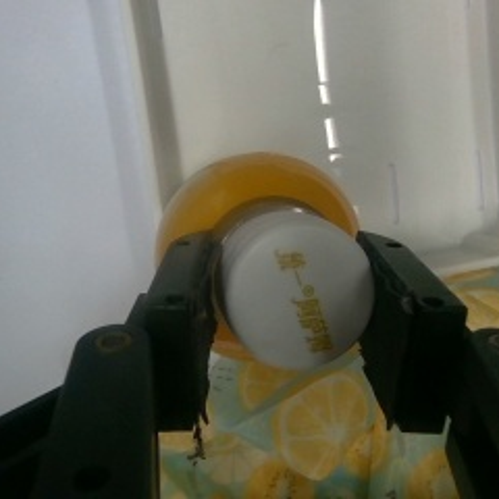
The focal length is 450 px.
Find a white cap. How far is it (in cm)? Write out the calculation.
Position in the image: (296, 267)
Opposite edges: (297, 211), (297, 369)
Size in the image = 369 - 211 = 158 px
Real size ≈ 3.2 cm
Depth = focal length · real size / size in the image = 450 · 3.2 / 158 = 9.1 cm
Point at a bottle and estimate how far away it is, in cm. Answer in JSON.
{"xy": [292, 298], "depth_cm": 8.9}
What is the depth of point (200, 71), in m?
0.235
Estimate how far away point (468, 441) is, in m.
0.070
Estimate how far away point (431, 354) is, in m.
0.077
